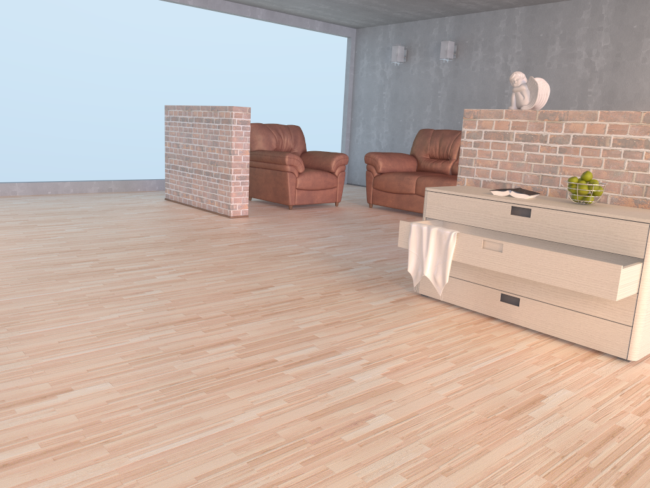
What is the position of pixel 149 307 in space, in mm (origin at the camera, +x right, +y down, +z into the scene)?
(-856, 311, 2746)

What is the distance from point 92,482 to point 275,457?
18.5 inches

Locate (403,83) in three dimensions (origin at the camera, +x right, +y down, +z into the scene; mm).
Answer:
(1163, -2377, 8349)

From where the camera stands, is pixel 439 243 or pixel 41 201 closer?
pixel 439 243

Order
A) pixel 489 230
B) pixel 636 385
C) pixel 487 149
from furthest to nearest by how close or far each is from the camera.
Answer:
pixel 487 149 → pixel 489 230 → pixel 636 385

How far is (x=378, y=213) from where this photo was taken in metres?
6.26

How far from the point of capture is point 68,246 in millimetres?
3922

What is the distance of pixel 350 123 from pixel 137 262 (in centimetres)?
626

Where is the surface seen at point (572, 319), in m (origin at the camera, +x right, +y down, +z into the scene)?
(1.11, 0.34, 2.52)

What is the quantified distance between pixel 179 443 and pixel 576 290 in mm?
1627

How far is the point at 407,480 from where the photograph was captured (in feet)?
4.89

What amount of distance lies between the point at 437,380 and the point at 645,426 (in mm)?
689

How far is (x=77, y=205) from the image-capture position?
5730mm

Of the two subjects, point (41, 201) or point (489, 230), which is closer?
point (489, 230)

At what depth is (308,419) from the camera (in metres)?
1.77

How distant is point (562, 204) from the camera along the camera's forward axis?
260cm

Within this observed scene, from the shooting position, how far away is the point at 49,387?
1.89 meters

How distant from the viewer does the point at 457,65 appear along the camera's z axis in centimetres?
762

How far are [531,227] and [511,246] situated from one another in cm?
22

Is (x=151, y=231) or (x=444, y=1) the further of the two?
(x=444, y=1)

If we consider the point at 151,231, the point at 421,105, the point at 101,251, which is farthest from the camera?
the point at 421,105

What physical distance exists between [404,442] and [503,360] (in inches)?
32.7

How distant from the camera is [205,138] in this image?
566 cm
